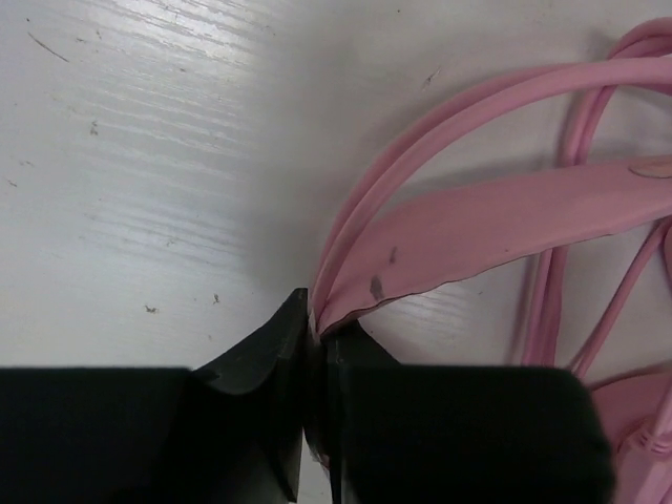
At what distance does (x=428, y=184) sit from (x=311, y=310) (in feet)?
0.21

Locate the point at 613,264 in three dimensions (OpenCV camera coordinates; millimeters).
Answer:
(117, 3, 171)

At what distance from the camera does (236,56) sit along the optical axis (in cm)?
12.6

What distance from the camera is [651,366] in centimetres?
19.8

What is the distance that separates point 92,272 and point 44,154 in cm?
4.3

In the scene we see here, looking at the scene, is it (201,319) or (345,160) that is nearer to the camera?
(345,160)

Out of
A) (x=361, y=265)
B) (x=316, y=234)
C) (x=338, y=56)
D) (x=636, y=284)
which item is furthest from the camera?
(x=636, y=284)

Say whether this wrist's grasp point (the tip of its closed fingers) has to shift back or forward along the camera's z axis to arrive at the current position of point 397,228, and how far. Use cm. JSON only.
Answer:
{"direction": "back", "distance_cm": 3.9}

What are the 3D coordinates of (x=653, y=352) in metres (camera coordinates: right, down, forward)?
(0.152, 0.046, 0.195)

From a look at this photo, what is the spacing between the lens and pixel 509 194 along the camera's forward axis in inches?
4.32

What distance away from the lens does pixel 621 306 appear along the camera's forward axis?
179 mm

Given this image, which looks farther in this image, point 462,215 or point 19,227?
point 19,227

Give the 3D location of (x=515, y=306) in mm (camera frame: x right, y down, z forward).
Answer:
(77, 21, 176)

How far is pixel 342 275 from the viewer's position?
0.358ft

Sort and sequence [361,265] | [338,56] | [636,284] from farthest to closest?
[636,284], [338,56], [361,265]

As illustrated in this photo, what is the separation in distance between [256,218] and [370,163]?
45mm

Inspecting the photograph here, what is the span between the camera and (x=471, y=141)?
0.472 feet

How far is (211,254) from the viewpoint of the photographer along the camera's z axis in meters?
0.15

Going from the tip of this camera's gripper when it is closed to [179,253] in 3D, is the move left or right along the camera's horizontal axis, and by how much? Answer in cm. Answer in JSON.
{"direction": "left", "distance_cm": 5.2}

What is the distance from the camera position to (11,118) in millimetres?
127

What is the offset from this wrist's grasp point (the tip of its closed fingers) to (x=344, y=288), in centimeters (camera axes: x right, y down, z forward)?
(0.8, -0.8, -4.3)

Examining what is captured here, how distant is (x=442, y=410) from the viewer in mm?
32

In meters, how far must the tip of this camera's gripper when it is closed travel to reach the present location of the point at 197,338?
0.06

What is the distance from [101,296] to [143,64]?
0.09 metres

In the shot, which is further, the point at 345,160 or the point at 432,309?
the point at 432,309
